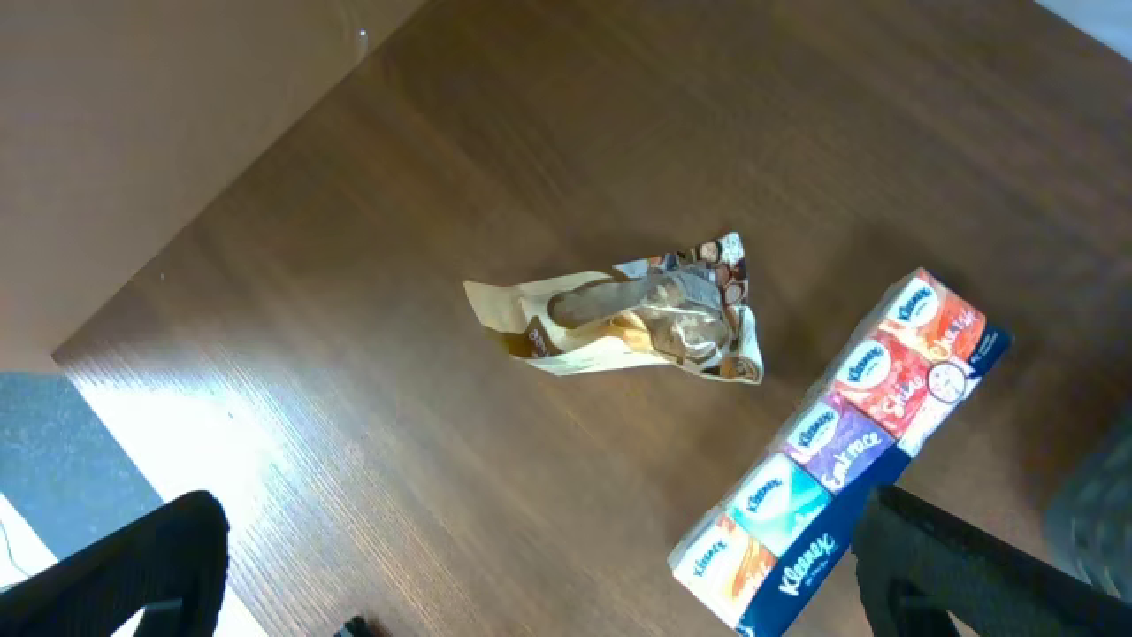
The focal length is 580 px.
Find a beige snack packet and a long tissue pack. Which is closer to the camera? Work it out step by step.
Beige snack packet: pixel (655, 312), depth ≈ 40.8 cm
Long tissue pack: pixel (752, 560), depth ≈ 35.9 cm
Comparison: 35.9 < 40.8
Closer: long tissue pack
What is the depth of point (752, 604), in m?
0.35
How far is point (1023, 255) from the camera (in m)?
0.44
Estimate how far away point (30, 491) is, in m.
1.37
